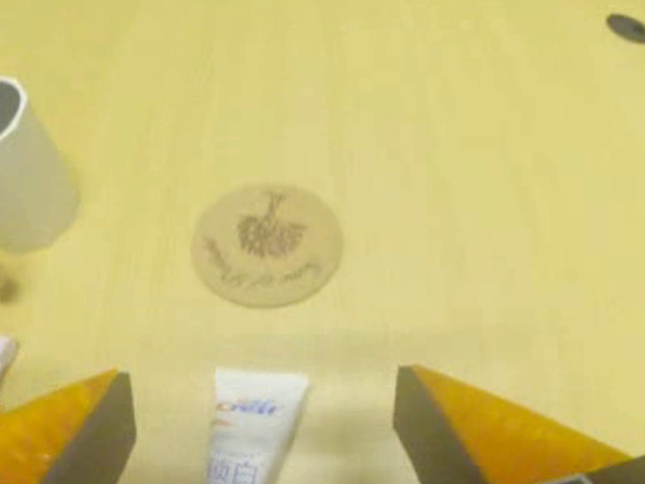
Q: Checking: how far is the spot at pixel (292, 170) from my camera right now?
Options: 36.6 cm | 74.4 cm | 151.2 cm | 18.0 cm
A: 36.6 cm
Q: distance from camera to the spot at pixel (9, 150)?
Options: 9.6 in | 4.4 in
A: 9.6 in
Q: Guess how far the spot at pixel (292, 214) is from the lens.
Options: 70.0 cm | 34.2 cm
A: 34.2 cm
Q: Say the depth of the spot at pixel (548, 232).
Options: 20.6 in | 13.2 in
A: 13.2 in
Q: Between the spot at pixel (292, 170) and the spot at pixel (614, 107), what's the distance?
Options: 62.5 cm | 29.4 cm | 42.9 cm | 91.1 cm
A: 29.4 cm
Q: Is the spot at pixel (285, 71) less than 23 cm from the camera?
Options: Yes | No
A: No
